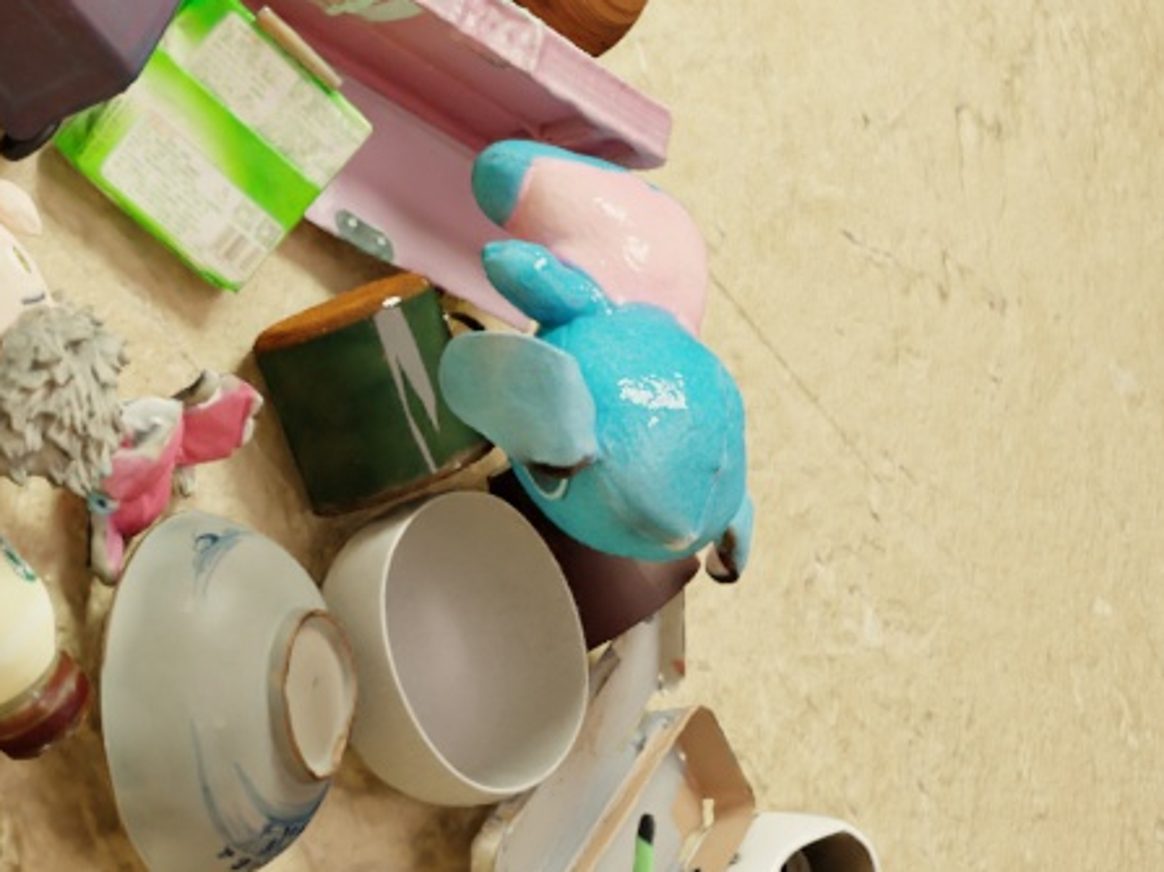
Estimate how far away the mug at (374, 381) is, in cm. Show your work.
Endpoints: (264, 397), (485, 323)
Physical size ≈ 10.0 cm
Size in pixels = √((485 − 264)² + (397 − 323)²) = 233 px
Focal length ≈ 2390 px
Distance from the camera = focal length × physical size / size in pixels = 2390 × 10.0 / 233 = 102.6 cm
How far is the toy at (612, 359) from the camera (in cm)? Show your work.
Endpoints: (593, 156), (593, 552)
Physical size ≈ 17.1 cm
Size in pixels = 552 − 156 = 396 px
Distance from the camera = focal length × physical size / size in pixels = 2390 × 17.1 / 396 = 103.2 cm
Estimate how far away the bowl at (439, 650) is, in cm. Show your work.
Endpoints: (455, 492), (455, 807)
Physical size ≈ 13.6 cm
Size in pixels = 807 − 492 = 315 px
Distance from the camera = focal length × physical size / size in pixels = 2390 × 13.6 / 315 = 103.2 cm
